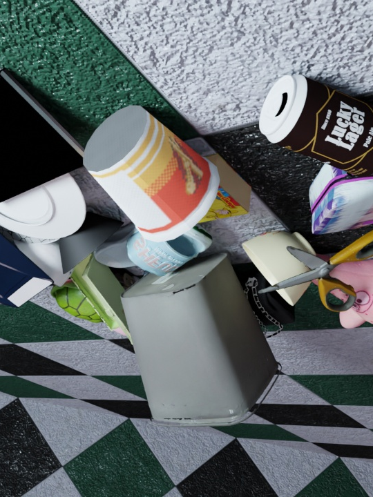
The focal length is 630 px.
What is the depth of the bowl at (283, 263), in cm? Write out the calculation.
Edge pixels: (244, 242), (295, 304)
Physical span ≈ 12.0 cm
Span in the image = sqrt((295 - 244)^2 + (304 - 242)^2) = 80 px
Depth = focal length * physical span / span in the image = 630 * 12.0 / 80 = 94.5 cm
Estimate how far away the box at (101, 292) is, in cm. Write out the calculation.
Edge pixels: (75, 266), (131, 340)
Physical span ≈ 16.9 cm
Span in the image = sqrt((131 - 75)^2 + (340 - 266)^2) = 93 px
Depth = focal length * physical span / span in the image = 630 * 16.9 / 93 = 114.5 cm
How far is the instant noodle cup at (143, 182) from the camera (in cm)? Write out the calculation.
Edge pixels: (101, 123), (199, 221)
Physical span ≈ 16.2 cm
Span in the image = sqrt((199 - 101)^2 + (221 - 123)^2) = 139 px
Depth = focal length * physical span / span in the image = 630 * 16.2 / 139 = 73.4 cm
